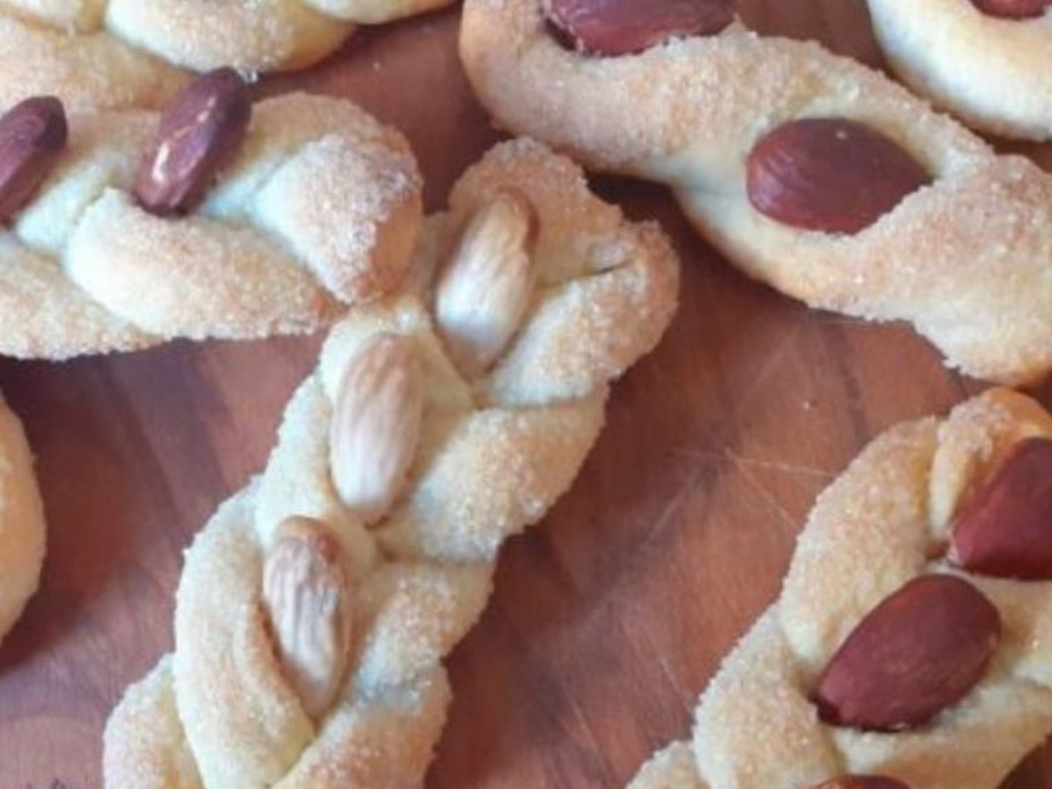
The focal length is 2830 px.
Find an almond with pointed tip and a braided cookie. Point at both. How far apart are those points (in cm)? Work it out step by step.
Almond with pointed tip: pixel (308, 611), depth ≈ 30.8 cm
Braided cookie: pixel (402, 495), depth ≈ 31.9 cm
Difference across the image ≈ 1.6 cm
Depth difference = 31.9 - 30.8 = 1.1 cm
Straight-line distance = √(difference across the image² + depth difference²) = √(1.6² + 1.1²) = 1.9 cm
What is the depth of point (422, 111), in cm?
35.4
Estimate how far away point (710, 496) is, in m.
0.332
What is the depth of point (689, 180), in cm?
34.0
